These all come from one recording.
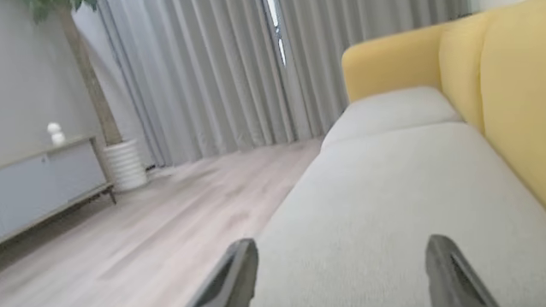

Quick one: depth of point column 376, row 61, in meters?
2.63 meters
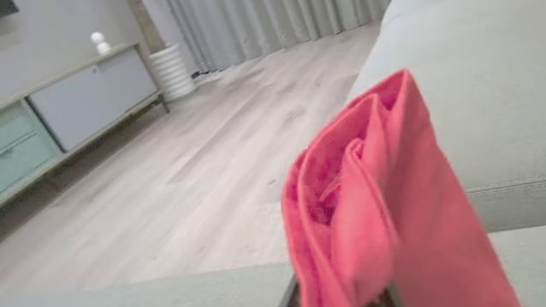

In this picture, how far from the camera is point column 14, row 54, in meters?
2.61 meters
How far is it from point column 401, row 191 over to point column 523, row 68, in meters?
0.60 meters
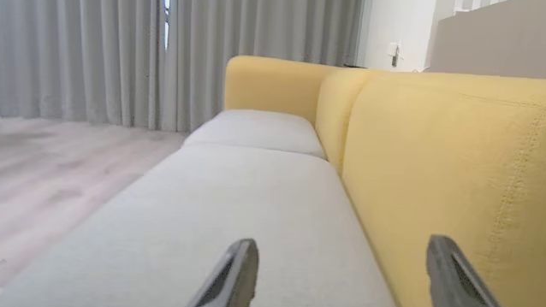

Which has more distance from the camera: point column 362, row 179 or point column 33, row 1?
point column 33, row 1
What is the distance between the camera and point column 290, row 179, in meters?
1.11 meters
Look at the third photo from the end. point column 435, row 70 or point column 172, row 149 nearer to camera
point column 435, row 70
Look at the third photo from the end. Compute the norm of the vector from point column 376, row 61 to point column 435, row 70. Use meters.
0.36 meters
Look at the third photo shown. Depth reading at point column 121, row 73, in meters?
3.63 meters
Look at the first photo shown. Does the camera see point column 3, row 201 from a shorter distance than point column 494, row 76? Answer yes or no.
no
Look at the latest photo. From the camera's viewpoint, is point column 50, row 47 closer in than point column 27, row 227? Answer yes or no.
no
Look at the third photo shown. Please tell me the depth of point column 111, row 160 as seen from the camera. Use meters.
2.59 meters
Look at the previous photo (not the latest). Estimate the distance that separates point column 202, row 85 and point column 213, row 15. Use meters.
0.67 meters
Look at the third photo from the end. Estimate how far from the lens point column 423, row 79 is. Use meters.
2.51 meters
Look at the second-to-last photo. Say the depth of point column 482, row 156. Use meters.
0.46 meters
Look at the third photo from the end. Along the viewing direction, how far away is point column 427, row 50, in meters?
2.46 meters
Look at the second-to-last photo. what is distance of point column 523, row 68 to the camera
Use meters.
0.59 meters
